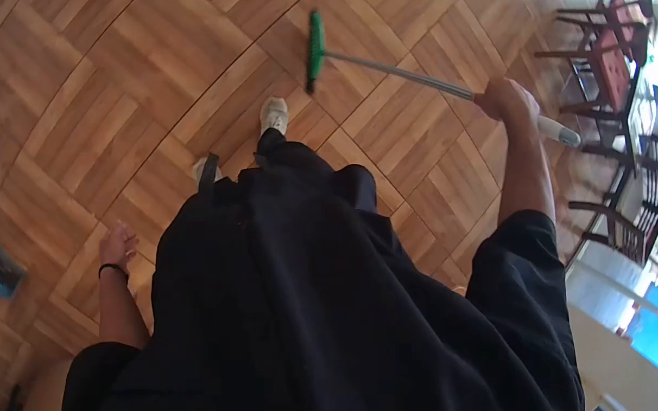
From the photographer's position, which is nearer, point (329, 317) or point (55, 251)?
point (329, 317)

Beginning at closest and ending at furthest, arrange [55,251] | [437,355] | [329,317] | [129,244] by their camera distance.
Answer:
[437,355], [329,317], [129,244], [55,251]

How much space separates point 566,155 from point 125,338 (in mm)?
2790

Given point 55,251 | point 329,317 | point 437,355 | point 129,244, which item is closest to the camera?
point 437,355

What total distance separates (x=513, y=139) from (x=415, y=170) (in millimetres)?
1265

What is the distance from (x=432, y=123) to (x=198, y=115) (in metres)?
1.092

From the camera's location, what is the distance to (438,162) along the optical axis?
167.4 cm

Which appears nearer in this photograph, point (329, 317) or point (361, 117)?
point (329, 317)

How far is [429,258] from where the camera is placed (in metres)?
1.736

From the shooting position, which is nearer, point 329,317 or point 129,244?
point 329,317

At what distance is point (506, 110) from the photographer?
38.8 centimetres

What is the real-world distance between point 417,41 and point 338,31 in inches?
16.14

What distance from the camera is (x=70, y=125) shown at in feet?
3.390

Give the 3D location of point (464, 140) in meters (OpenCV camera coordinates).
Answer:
(0.730, -0.330, 1.656)

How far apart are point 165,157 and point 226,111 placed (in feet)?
1.019

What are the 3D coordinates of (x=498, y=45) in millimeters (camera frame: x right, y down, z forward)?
(1022, -885, 1603)

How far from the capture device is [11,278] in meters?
1.066

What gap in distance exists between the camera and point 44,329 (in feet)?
4.047

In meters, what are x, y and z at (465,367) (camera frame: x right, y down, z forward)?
(0.090, 0.102, 0.183)

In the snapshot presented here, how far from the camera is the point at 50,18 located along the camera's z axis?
840 millimetres

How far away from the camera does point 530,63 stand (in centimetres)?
178.0

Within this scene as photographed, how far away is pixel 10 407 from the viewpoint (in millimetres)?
1304

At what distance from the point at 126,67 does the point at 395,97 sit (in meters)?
1.161
